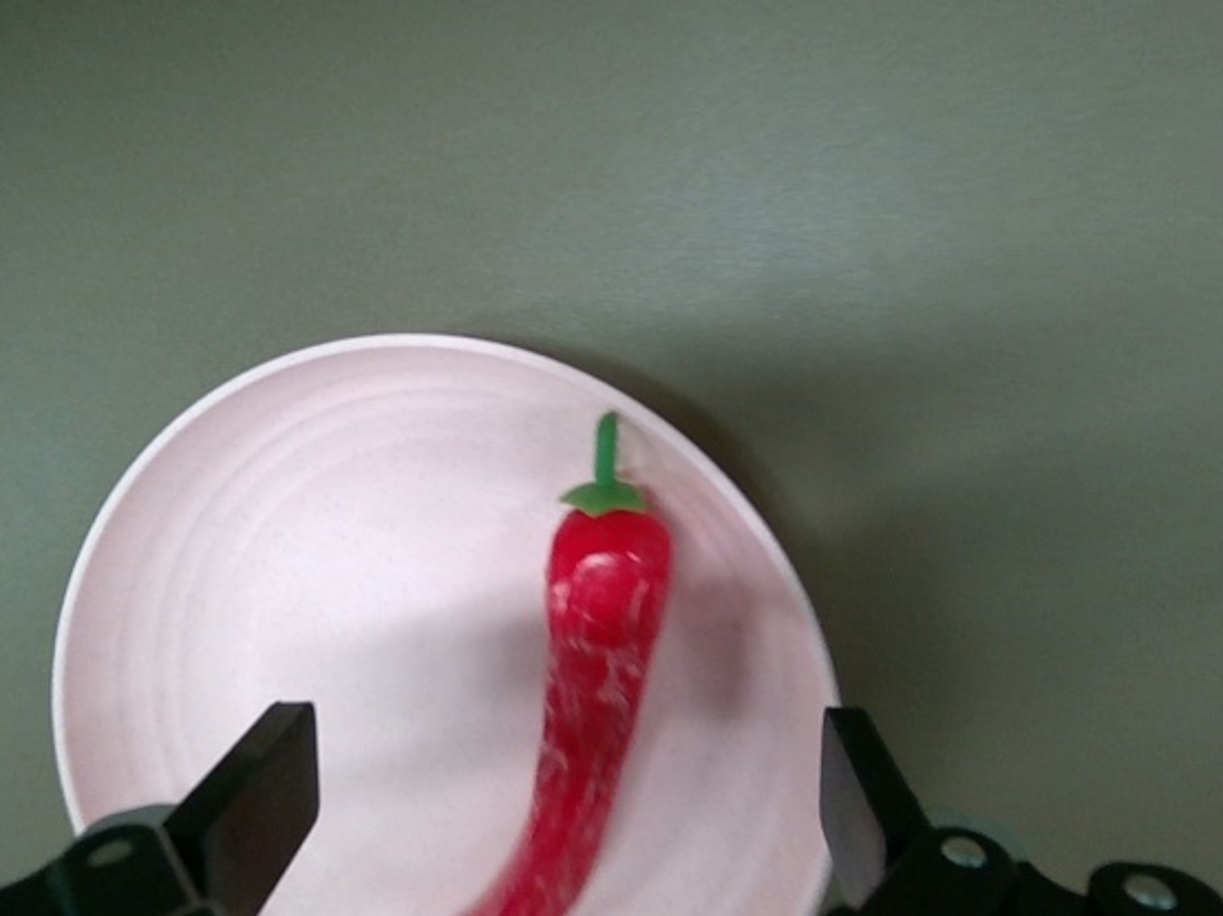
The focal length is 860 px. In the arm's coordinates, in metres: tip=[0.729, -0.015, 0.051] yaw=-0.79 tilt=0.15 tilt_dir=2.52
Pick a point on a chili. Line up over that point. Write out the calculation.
Chili: pixel (588, 691)
Where the gripper would land: (599, 662)
Error right in the picture: about -0.003 m
Error up in the picture: about -0.007 m
Picture right, in the arm's axes = (cos(yaw), sin(yaw)) = (cos(-0.79), sin(-0.79)) = (0.704, -0.710)
Picture up, in the arm's axes = (-sin(yaw), cos(yaw)) = (0.710, 0.704)
Move = error right * picture right + error up * picture up = -0.003 * (0.704, -0.710) + (-0.007) * (0.710, 0.704) = (-0.007, -0.003) m
Goal = tip + move = (0.729, -0.015) + (-0.007, -0.003) = (0.722, -0.018) m
Distance to move = sqrt((-0.007)^2 + (-0.003)^2) = 0.008 m
Lined up before the move (within 0.02 m)? 0.008 < 0.02, so yes
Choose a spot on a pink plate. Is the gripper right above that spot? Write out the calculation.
Pink plate: pixel (312, 548)
Where the gripper would land: (599, 662)
Error right in the picture: about -0.081 m
Error up in the picture: about 0.018 m
Picture right, in the arm's axes = (cos(yaw), sin(yaw)) = (cos(-0.79), sin(-0.79)) = (0.704, -0.710)
Picture up, in the arm's axes = (-sin(yaw), cos(yaw)) = (0.710, 0.704)
Move = error right * picture right + error up * picture up = -0.081 * (0.704, -0.710) + 0.018 * (0.710, 0.704) = (-0.044, 0.070) m
Goal = tip + move = (0.729, -0.015) + (-0.044, 0.070) = (0.685, 0.055) m
Distance to move = sqrt((-0.044)^2 + 0.070^2) = 0.083 m
Lined up (within 0.02 m)? 0.083 >= 0.02, so no
